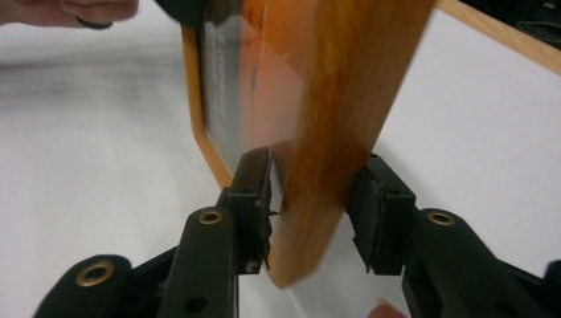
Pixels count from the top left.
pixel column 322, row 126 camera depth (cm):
6.7
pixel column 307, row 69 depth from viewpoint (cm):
6.5
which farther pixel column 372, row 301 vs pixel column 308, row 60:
pixel column 372, row 301
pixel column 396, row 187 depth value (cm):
7.5
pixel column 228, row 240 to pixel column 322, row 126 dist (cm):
3.3
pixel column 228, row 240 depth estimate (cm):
6.2
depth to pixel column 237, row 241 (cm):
7.0
